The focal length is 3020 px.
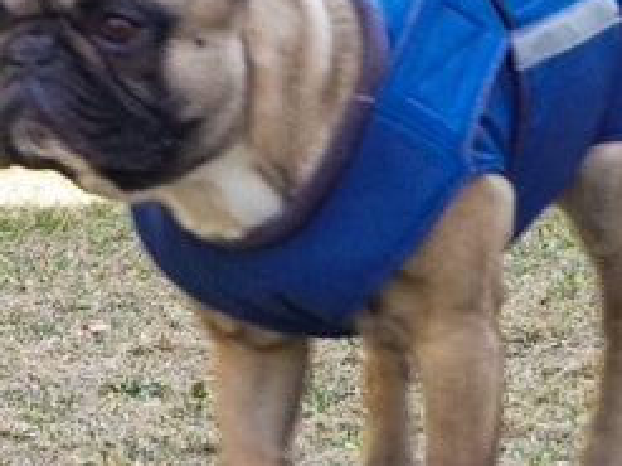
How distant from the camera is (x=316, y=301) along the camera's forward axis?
4999 millimetres

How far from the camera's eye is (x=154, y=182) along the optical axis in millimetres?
4825

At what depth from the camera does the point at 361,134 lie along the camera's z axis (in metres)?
4.98

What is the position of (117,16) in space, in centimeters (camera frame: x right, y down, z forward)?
(-30, -34, 471)

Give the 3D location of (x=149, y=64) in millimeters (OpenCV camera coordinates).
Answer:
(-252, -264, 4728)

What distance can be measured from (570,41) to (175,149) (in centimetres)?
103

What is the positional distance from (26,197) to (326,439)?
4.06m

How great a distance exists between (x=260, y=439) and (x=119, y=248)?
4.20 m

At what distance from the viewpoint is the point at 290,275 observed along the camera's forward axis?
4.97 metres

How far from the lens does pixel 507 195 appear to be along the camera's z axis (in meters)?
5.20

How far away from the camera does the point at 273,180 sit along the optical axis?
16.2 ft

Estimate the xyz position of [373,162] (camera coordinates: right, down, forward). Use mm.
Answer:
(103, -116, 4973)

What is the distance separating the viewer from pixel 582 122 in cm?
560

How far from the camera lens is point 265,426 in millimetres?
5247

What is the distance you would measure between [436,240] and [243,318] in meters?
0.37

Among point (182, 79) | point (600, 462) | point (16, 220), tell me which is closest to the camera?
point (182, 79)

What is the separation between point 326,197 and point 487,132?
14.7 inches

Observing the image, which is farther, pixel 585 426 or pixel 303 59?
pixel 585 426

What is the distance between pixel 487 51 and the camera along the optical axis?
5235mm

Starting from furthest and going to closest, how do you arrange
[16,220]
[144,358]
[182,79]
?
[16,220], [144,358], [182,79]

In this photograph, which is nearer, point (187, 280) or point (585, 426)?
point (187, 280)

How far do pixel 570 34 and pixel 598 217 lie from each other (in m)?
0.52
